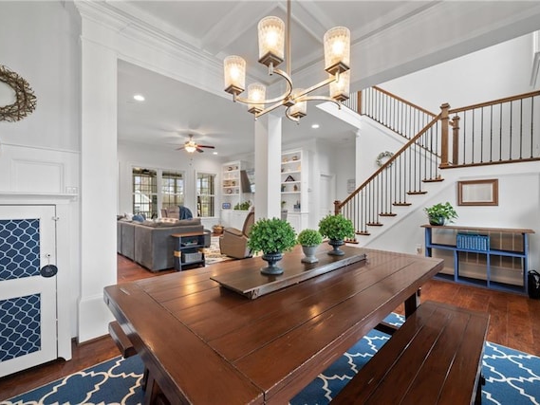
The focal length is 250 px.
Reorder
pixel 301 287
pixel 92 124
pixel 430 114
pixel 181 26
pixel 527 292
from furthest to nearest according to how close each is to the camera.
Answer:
pixel 430 114
pixel 527 292
pixel 181 26
pixel 92 124
pixel 301 287

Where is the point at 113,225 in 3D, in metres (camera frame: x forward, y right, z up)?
(2.30, -1.46, -0.21)

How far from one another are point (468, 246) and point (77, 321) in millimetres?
4693

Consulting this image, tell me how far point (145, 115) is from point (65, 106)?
2.77 m

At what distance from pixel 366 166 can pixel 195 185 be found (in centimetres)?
567

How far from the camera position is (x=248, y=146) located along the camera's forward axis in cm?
756

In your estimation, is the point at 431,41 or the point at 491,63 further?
the point at 491,63

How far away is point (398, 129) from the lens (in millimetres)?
5672

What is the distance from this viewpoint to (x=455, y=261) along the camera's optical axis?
3588mm

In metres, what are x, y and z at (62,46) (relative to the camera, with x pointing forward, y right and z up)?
(2.15, -1.81, 1.36)

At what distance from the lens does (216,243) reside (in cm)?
682

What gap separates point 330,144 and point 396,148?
209 cm

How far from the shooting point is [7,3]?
1924 mm

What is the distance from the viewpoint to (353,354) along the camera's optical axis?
196cm

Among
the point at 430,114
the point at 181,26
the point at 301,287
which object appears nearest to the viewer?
the point at 301,287

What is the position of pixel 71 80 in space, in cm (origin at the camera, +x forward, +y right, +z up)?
(218, -175, 108)

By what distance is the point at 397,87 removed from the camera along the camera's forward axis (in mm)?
6074

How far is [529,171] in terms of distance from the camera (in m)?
3.25

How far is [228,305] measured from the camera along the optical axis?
106 centimetres

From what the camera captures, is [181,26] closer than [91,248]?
No

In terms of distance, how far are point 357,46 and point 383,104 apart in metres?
3.53

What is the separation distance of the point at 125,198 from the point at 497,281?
8.32 metres

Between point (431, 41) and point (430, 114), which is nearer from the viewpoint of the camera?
point (431, 41)
